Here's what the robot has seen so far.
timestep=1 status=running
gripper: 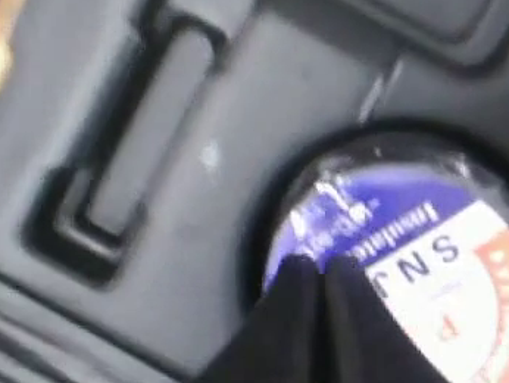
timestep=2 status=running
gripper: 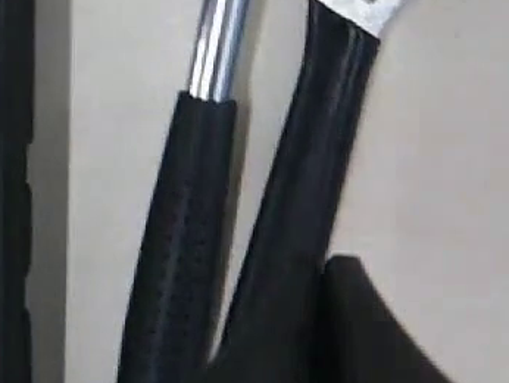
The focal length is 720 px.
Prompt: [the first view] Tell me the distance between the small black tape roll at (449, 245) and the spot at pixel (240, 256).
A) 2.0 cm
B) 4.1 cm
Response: B

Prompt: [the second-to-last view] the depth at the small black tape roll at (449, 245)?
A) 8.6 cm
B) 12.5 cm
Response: B

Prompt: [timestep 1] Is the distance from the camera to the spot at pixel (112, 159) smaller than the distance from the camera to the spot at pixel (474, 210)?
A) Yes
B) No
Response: B

